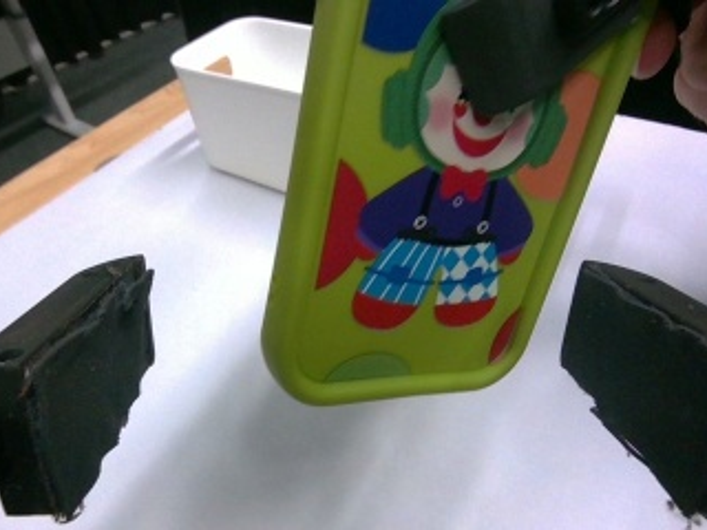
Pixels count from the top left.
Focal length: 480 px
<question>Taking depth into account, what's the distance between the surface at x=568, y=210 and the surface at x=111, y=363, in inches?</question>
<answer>4.4 in</answer>
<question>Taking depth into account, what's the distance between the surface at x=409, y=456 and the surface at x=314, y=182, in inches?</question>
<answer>7.2 in</answer>
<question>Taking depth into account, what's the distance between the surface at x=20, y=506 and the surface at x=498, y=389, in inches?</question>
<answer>9.3 in</answer>
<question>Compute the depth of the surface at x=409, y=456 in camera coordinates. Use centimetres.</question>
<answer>23.6 cm</answer>
